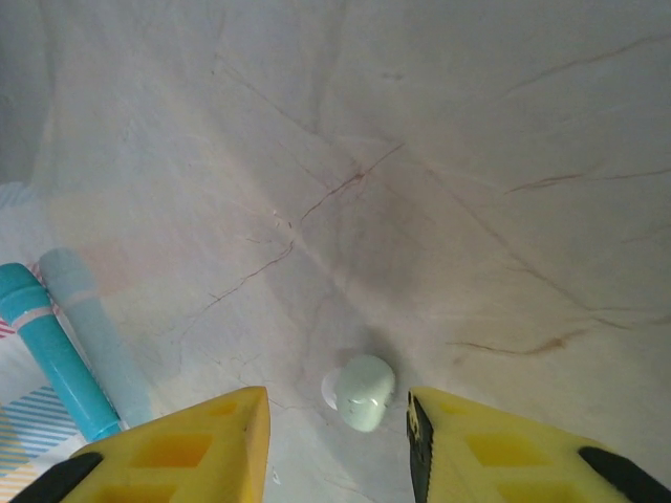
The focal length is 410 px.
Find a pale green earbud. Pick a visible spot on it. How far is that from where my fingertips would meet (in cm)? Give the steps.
Where the fingertips would meet: at (337, 408), depth: about 9.3 cm
Pale green earbud: at (360, 391), depth: about 10.5 cm
Forward = object depth - fingertip depth = 10.5 - 9.3 = 1.2 cm
Right of the fingertips: about 0.6 cm
Down from the fingertips: about 0.0 cm
Total distance = sqrt(forward^2 + right^2 + down^2) = sqrt(1.2^2 + 0.6^2 + 0.0^2) = 1.3 cm
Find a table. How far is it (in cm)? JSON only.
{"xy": [471, 158], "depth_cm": 7.7}
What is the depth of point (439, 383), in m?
0.102
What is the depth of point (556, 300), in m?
0.075
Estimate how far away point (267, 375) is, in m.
0.163
